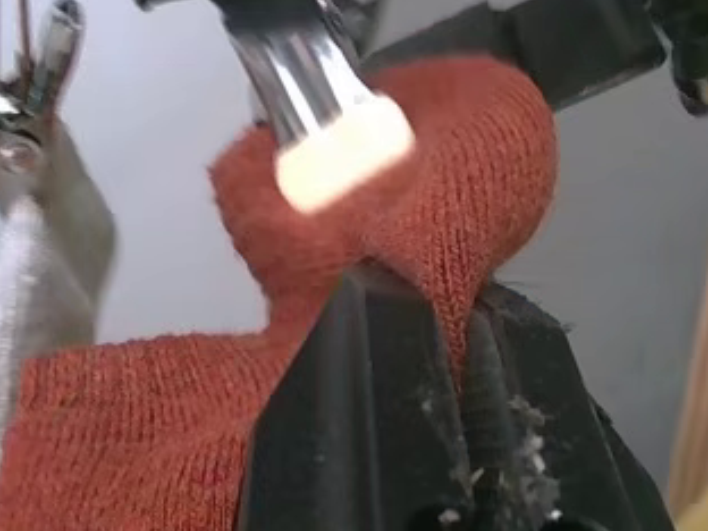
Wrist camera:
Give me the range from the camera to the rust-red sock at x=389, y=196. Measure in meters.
0.11
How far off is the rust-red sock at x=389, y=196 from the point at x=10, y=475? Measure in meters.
0.05
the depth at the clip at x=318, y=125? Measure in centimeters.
13
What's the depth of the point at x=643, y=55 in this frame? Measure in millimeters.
160
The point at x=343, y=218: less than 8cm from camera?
no
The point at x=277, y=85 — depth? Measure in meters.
0.13
